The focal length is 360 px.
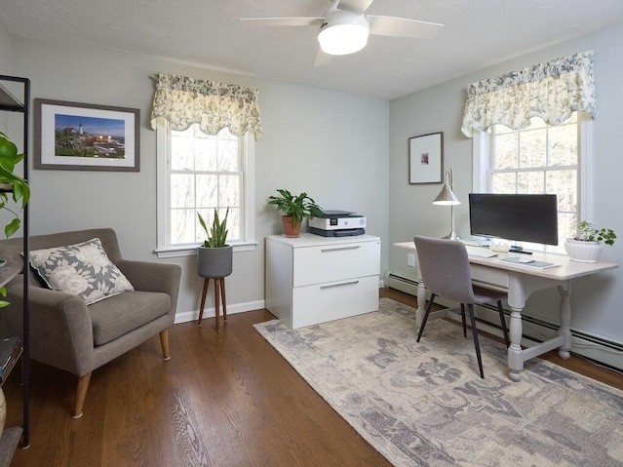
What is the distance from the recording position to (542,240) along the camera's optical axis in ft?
8.18

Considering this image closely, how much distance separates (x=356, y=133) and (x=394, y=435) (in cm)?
312

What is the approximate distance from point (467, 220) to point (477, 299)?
1186 millimetres

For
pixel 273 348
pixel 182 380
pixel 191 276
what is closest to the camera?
pixel 182 380

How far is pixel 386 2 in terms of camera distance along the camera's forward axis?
207 cm

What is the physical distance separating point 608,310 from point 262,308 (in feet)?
9.00

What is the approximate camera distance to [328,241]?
3236 millimetres

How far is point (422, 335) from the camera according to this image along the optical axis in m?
2.90

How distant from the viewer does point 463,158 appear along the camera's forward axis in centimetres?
339

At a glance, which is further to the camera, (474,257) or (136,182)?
(136,182)

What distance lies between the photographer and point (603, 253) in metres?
2.45

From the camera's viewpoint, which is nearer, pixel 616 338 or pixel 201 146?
pixel 616 338

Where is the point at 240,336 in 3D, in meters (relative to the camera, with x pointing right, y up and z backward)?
(-0.57, -0.83, -2.88)

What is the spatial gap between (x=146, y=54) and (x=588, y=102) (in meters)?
3.24

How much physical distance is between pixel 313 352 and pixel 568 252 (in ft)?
6.10

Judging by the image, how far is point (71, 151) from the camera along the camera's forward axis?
2.70 meters

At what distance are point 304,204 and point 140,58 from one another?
1841 millimetres

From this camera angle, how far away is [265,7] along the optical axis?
6.97ft

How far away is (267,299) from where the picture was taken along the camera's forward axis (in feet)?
11.5

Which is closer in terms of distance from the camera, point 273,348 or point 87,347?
point 87,347

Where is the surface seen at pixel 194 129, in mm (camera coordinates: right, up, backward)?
(-1040, 928, -3199)

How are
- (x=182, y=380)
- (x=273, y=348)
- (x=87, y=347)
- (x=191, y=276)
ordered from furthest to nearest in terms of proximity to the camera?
(x=191, y=276)
(x=273, y=348)
(x=182, y=380)
(x=87, y=347)

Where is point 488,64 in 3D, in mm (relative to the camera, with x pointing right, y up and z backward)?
(1518, 1443, -3074)
